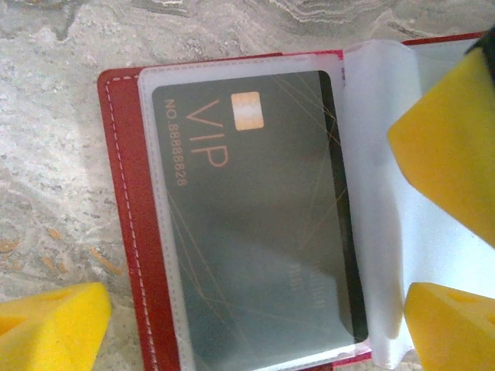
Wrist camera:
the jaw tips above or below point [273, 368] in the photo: Above.
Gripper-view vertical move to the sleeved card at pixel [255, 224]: Up.
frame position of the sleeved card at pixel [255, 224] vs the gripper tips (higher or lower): Higher.
